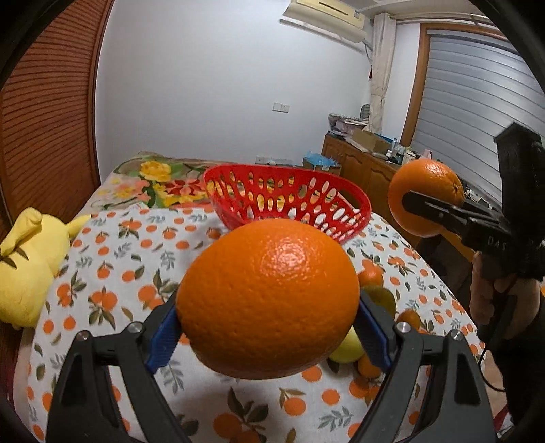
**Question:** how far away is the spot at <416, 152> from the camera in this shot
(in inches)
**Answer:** 60.3 inches

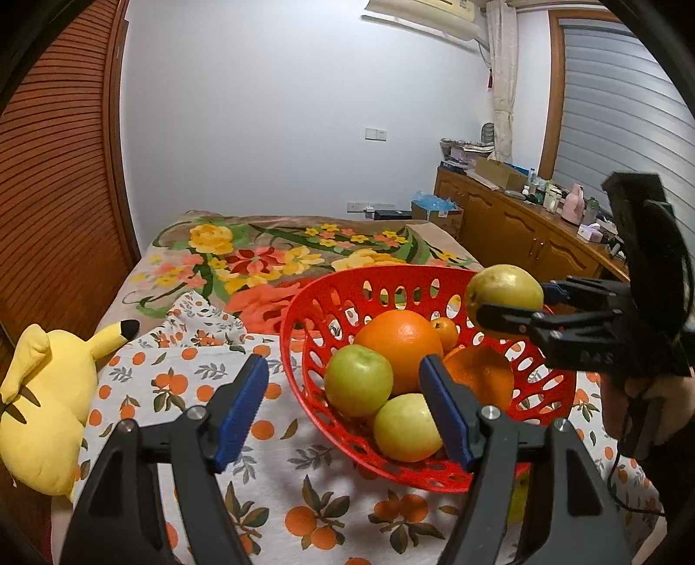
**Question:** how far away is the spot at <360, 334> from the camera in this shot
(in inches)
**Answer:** 9.1 inches

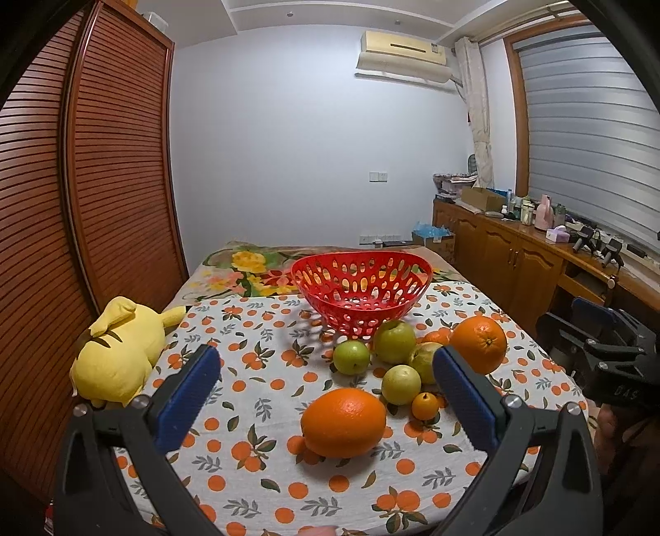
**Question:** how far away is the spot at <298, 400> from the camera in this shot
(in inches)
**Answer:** 11.9 inches

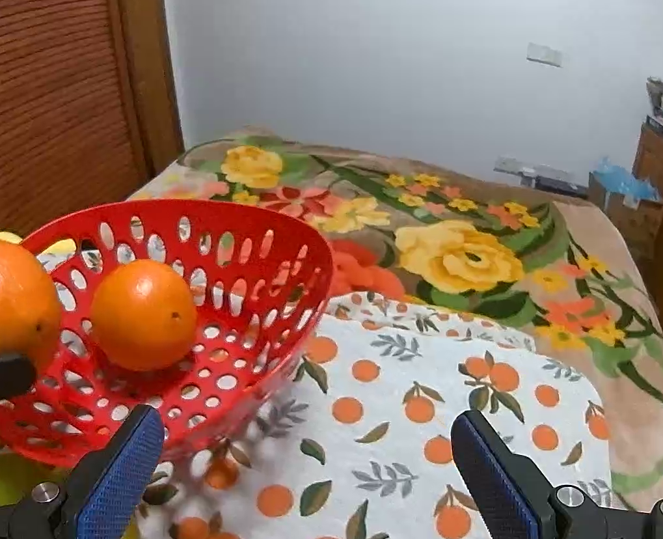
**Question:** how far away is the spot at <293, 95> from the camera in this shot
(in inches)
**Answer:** 79.3 inches

